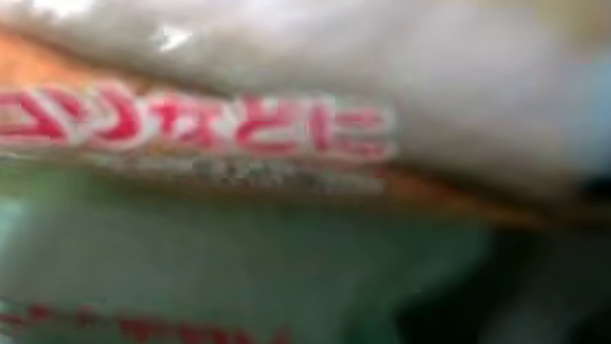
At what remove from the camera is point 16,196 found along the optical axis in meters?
0.063

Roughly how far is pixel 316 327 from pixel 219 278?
0.011 m

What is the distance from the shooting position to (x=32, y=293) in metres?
0.063

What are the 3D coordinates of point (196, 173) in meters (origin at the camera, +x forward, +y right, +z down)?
(0.062, -0.011, 0.000)

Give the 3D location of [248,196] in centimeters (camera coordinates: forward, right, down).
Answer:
(6.1, -0.6, 0.3)

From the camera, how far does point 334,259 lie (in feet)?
0.191

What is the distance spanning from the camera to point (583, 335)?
0.084m

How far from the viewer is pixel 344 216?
0.059 metres

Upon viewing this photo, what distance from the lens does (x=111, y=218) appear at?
6.1 centimetres

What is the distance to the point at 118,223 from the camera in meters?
0.061

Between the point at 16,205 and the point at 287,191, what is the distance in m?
0.030

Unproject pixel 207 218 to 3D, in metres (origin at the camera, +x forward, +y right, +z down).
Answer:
(0.060, -0.010, 0.005)

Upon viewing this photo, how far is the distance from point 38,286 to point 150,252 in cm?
1.3

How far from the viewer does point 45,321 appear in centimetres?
6.4

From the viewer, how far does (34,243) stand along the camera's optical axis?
0.207 feet
